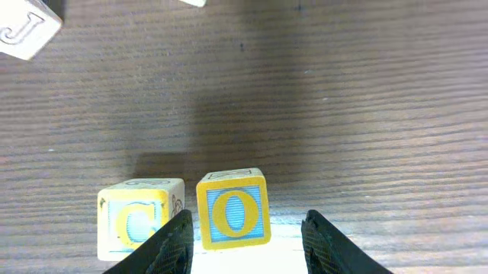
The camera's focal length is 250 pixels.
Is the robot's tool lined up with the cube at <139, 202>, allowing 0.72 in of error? Nope
